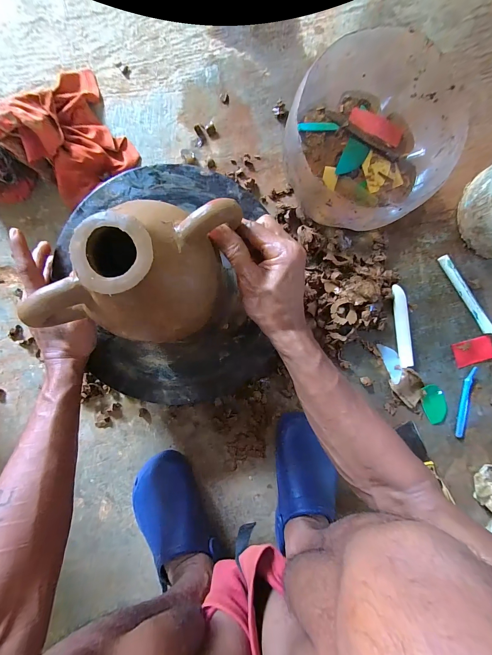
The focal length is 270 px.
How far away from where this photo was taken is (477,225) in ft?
1.480

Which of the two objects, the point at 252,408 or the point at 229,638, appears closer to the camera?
the point at 229,638

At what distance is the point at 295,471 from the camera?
44.3 cm

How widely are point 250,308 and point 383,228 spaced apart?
0.352 m

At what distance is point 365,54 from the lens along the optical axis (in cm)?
38.8

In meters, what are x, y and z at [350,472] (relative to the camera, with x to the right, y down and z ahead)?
(0.119, 0.164, 0.304)

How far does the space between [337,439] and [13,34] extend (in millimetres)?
776

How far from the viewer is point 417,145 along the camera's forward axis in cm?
44.6

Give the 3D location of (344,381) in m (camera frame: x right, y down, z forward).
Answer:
(0.109, 0.060, 0.296)

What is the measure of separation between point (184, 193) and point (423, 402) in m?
0.542

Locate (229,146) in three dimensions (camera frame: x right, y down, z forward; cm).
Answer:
(-2.9, -31.6, 46.9)

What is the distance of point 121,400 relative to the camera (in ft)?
1.564

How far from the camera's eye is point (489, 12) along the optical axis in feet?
1.574

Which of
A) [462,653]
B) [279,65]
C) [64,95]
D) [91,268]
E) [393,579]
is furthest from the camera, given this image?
[279,65]

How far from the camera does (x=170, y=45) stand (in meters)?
0.455

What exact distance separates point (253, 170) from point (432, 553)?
0.521 metres

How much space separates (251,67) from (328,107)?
152mm

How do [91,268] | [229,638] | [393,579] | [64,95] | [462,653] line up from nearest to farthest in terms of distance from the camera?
[462,653] < [393,579] < [91,268] < [229,638] < [64,95]

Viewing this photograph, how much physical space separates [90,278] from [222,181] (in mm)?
268

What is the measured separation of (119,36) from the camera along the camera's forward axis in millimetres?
448

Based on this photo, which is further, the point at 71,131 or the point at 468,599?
the point at 71,131

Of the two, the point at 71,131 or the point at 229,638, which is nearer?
the point at 229,638

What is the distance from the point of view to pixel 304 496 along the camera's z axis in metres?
0.432
